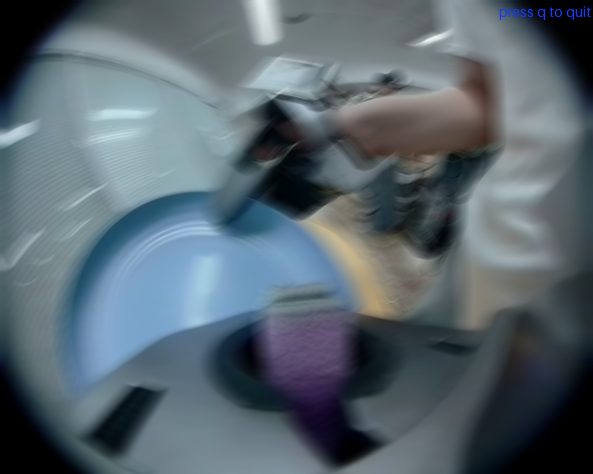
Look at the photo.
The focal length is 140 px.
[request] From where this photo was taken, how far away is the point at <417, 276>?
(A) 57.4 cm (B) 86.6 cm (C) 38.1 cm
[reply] (B) 86.6 cm
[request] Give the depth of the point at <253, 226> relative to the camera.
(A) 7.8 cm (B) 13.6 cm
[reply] (B) 13.6 cm
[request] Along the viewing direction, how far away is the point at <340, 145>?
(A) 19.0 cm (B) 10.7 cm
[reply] (B) 10.7 cm
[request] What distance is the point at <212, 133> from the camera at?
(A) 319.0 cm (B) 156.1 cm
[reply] (B) 156.1 cm
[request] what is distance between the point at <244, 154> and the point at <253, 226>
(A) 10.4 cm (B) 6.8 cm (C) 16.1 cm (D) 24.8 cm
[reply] (B) 6.8 cm
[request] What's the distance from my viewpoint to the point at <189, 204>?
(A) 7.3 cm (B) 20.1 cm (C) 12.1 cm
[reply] (C) 12.1 cm
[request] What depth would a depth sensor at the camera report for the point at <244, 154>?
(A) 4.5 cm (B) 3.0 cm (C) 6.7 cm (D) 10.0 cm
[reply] (D) 10.0 cm
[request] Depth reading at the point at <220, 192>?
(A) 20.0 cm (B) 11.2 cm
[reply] (B) 11.2 cm
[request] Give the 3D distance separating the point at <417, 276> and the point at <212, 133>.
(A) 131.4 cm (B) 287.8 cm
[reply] (B) 287.8 cm
